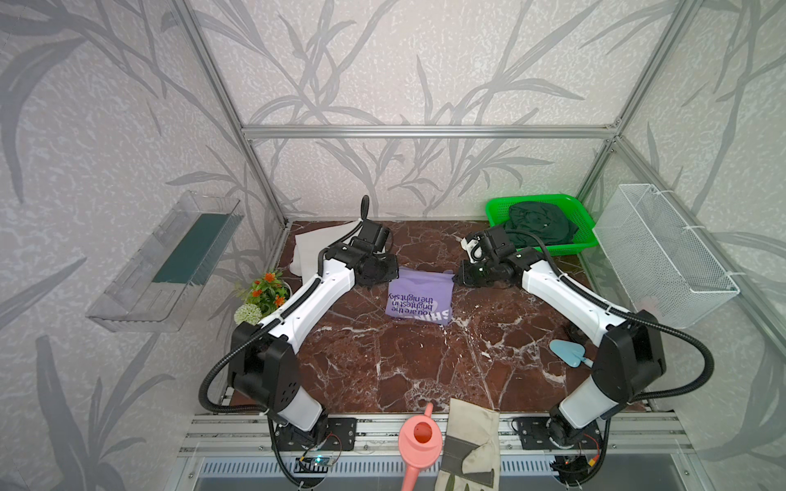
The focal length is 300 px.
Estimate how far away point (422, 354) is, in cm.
89.0
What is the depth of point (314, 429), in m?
0.646
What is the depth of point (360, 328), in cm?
93.4
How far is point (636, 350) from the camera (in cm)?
48.6
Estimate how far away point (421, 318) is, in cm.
91.6
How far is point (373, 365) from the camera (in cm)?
86.5
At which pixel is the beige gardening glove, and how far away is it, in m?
(471, 461), 0.704 m
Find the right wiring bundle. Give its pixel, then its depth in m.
(572, 470), 0.740 m
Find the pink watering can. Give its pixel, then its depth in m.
(421, 440), 0.642 m
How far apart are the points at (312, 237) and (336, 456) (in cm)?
72.1
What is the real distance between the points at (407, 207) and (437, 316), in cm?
51.6
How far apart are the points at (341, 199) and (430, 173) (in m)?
0.374
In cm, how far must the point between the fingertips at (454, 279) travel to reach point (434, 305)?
10.3
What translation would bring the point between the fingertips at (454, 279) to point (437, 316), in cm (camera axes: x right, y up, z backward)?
-4.6, -11.7, -4.4
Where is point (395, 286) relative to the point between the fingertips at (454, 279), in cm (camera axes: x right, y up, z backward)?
-16.8, -2.0, -0.9
